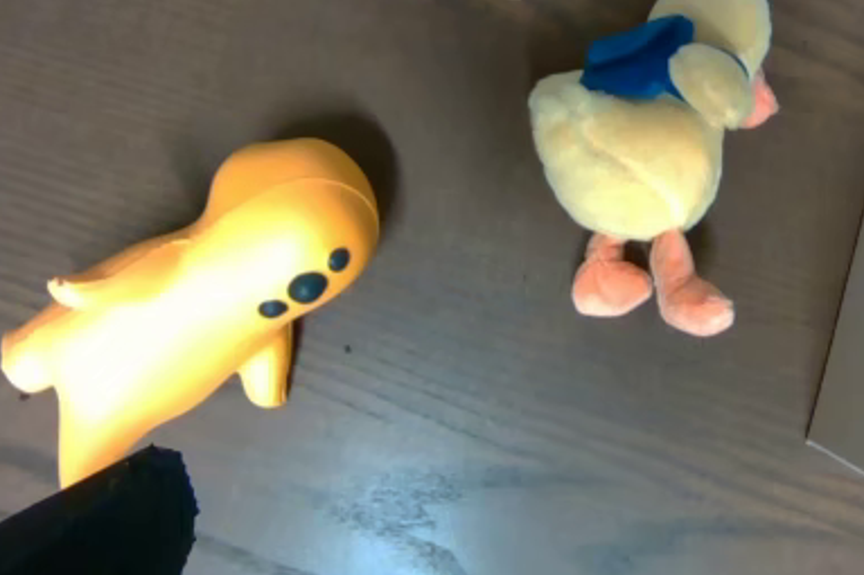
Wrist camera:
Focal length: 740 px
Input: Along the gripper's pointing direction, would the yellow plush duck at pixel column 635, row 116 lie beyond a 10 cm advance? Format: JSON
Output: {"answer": true}
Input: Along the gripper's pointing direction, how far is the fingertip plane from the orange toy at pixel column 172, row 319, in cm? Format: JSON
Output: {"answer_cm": 13.7}
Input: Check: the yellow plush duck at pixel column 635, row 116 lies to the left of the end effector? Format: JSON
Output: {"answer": false}
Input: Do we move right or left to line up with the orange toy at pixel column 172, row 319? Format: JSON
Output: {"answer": "left"}
